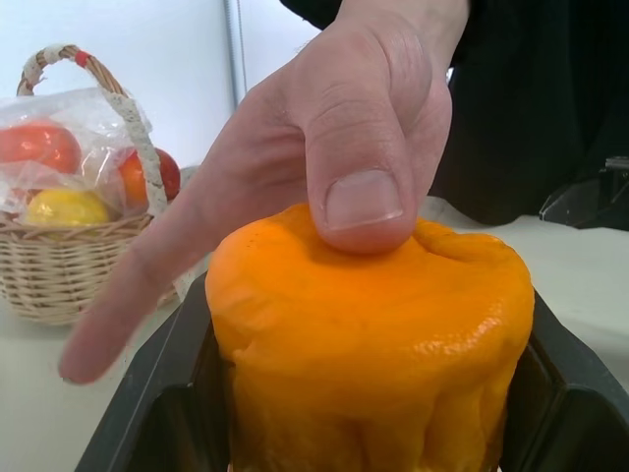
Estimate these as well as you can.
Estimate depth: the fruit near (x=369, y=334). Answer in inches. Return JSON.
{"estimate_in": 2.2}
Could you estimate how far point (x=232, y=273) is from the camera? Answer in inches. Return JSON.
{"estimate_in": 2.5}
What's the range from the camera to point (x=129, y=383)? Answer in inches. Return JSON.
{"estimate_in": 2.4}
Point (x=238, y=209) — depth? Answer in inches. Return JSON.
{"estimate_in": 5.5}
How far into the scene is point (x=355, y=254), counting from the camera? Answer in inches. Return JSON.
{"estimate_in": 2.8}
Quick one: depth of point (x=59, y=177)? Answer in inches. Return JSON.
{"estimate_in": 12.9}
Next, the distance between the fruit near (x=369, y=334) and point (x=240, y=419). Answer in inches. Return JSON.
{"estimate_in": 1.1}
So how far away from us is point (x=240, y=419) in this picture? Answer in inches. Return JSON.
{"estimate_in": 2.5}
